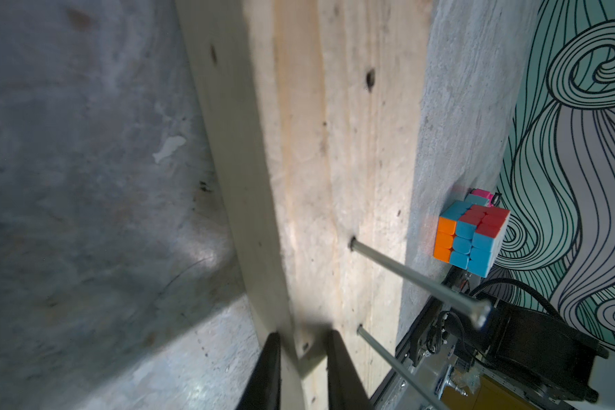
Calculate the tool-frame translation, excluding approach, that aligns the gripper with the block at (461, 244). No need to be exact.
right: 177 millimeters; down: 60 millimeters

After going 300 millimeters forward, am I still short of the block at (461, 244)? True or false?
false

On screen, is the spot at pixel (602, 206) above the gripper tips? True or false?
true

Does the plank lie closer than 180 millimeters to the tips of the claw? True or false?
true

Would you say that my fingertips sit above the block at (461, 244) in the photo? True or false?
false

